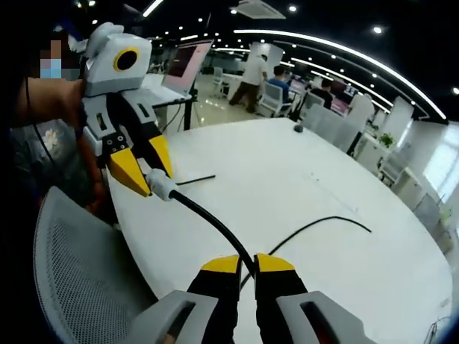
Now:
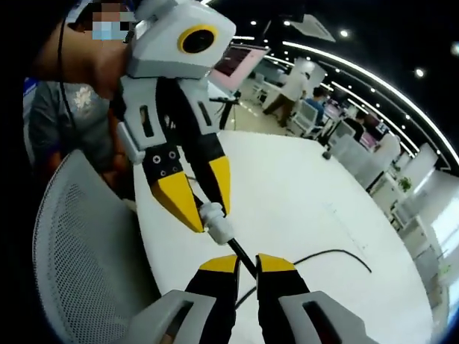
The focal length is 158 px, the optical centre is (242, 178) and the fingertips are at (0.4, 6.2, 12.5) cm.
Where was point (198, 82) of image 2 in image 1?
[136, 91]
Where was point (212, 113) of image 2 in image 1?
[149, 109]
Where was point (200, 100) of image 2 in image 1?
[139, 102]
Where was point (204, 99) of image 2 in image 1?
[142, 101]
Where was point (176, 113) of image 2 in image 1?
[123, 115]
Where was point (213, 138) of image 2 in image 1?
[152, 124]
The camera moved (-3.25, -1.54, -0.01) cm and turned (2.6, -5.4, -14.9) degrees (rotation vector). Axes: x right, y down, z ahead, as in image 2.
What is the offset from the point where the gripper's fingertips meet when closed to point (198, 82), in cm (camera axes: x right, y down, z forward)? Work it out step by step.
In image 1: (136, 91)
Lens distortion: too large to triangulate
Depth ≈ 13.1 cm
Right of the camera ≈ -4.3 cm
Down from the camera ≈ -9.5 cm
From the fingertips = (right, down, depth) − fingertips = (-4.3, -9.5, 13.1) − (0.4, 6.2, 12.5) = (-4.7, -15.7, 0.6) cm
Between the fingers? no
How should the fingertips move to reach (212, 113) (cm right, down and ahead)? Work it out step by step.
In image 1: (149, 109)
Lens distortion: too large to triangulate
Depth ≈ 14.1 cm
Right of the camera ≈ -2.9 cm
Down from the camera ≈ -6.3 cm
From the fingertips = (right, down, depth) − fingertips = (-2.9, -6.3, 14.1) − (0.4, 6.2, 12.5) = (-3.3, -12.5, 1.6) cm
Between the fingers? no
